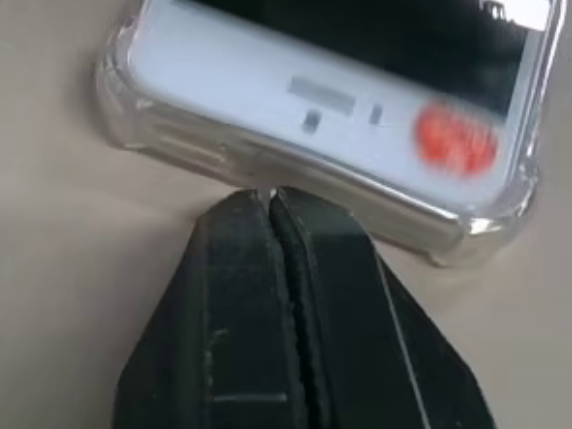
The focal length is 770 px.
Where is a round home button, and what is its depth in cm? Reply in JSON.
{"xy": [455, 142], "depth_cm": 10.1}
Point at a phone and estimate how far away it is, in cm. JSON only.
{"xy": [350, 10], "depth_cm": 10.9}
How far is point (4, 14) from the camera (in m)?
0.109
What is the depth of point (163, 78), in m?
0.101
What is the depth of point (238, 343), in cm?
6.6
